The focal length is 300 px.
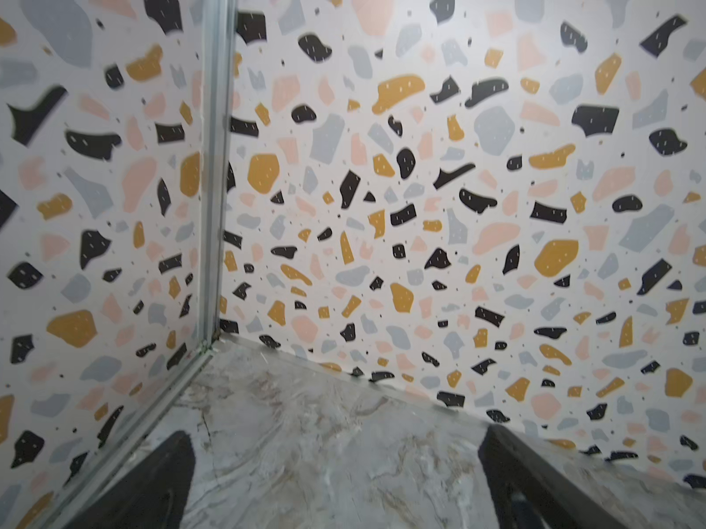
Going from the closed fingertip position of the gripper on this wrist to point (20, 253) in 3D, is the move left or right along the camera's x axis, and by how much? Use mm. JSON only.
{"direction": "left", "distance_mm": 296}

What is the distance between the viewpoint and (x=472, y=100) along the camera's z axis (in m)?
0.428

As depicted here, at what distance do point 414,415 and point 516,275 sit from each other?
294 mm

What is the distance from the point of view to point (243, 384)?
1.657 feet

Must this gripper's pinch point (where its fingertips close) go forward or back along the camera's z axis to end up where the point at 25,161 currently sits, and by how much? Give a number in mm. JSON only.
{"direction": "forward", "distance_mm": 152}

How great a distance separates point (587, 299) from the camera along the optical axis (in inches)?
20.22

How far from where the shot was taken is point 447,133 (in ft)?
1.460

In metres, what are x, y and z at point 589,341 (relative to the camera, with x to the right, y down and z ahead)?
(0.413, 0.127, 0.539)

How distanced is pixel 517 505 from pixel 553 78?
490 mm

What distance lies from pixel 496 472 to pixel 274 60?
19.79 inches

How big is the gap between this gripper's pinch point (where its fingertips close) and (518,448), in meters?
0.052

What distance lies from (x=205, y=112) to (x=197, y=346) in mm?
405

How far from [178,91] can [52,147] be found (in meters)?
0.179

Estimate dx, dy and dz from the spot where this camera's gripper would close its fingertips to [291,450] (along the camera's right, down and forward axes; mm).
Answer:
(-87, 205, 337)

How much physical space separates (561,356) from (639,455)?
10.99 inches

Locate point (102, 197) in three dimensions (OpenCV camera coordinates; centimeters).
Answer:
(-28.2, -7.0, 32.0)

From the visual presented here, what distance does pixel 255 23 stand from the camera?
41.8 centimetres

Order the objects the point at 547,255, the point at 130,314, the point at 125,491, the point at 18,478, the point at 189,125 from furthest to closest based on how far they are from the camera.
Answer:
1. the point at 547,255
2. the point at 189,125
3. the point at 130,314
4. the point at 18,478
5. the point at 125,491

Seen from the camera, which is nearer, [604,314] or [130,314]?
[130,314]

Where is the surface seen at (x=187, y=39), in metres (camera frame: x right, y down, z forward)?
(-0.217, -0.274, 0.384)

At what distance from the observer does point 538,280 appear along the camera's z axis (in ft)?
1.676

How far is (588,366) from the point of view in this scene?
0.555 metres

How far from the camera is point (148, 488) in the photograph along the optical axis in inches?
2.66

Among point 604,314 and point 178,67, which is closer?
point 178,67

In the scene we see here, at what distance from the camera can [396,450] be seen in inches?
18.77

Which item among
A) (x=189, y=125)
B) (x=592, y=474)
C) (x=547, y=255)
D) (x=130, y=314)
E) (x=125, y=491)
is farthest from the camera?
(x=592, y=474)
